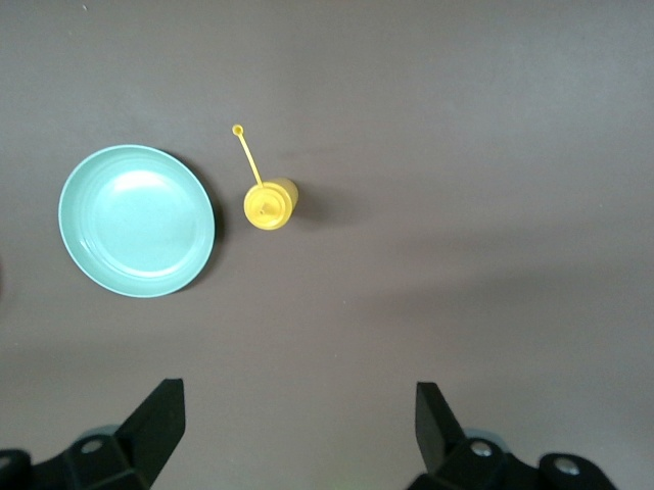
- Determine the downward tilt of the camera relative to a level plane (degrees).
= 79
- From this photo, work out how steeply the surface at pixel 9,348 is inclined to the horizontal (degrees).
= 0
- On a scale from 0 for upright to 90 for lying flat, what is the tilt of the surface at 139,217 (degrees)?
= 89
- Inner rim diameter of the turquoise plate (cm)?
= 19
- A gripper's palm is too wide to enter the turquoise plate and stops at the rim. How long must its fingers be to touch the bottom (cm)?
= 2
